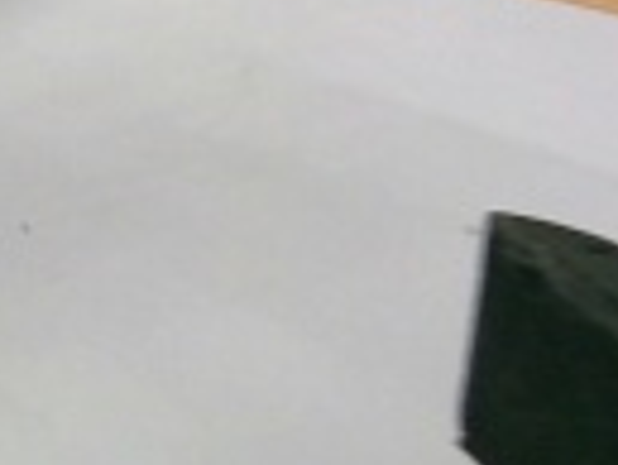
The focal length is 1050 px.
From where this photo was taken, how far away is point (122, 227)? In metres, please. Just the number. 0.315
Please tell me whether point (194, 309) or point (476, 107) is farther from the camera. point (476, 107)
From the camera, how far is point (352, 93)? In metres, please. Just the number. 0.368
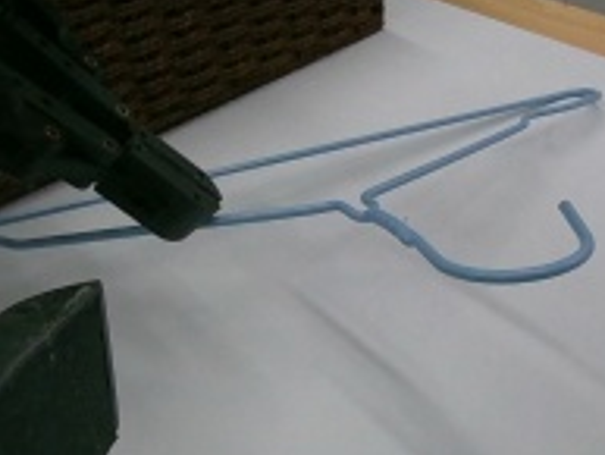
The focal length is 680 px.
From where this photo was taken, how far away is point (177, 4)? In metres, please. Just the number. 0.394
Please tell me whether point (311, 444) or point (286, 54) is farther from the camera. point (286, 54)
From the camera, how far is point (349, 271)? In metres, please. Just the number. 0.311
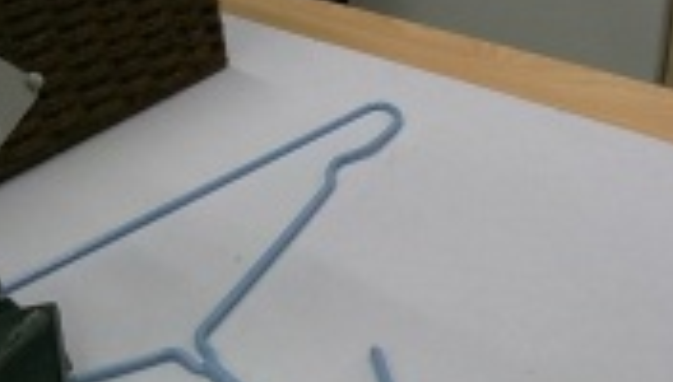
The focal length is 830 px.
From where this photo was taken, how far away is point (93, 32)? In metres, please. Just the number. 0.493
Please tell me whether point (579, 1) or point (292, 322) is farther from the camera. point (579, 1)
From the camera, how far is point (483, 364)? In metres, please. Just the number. 0.318
